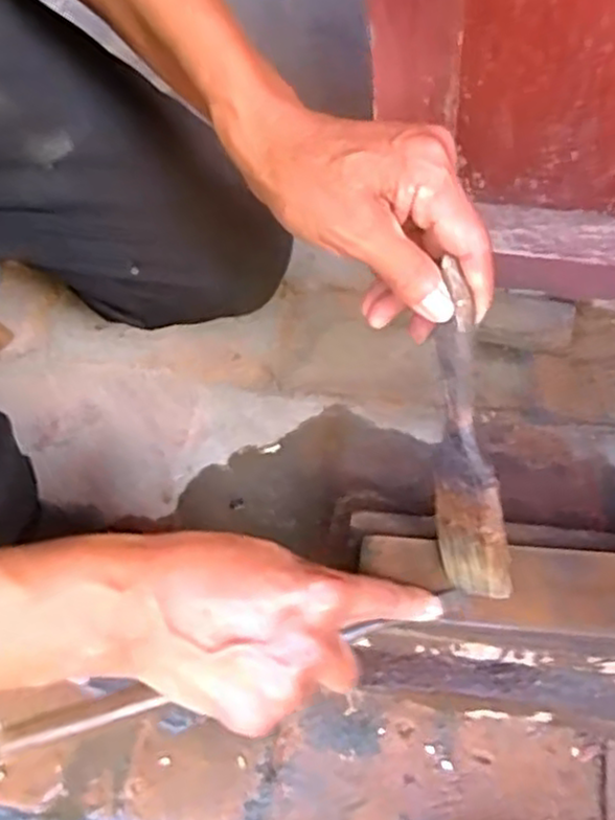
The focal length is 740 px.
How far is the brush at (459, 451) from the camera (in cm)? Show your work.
Opposite edges: (443, 255), (495, 598)
Actual size parallel to the image plane ~ 19.2 cm
Size in the image = sqrt((495 - 443)**2 + (598 - 255)**2) = 347 px
Depth = focal length * actual size / size in the image = 740 * 19.2 / 347 = 40.9 cm
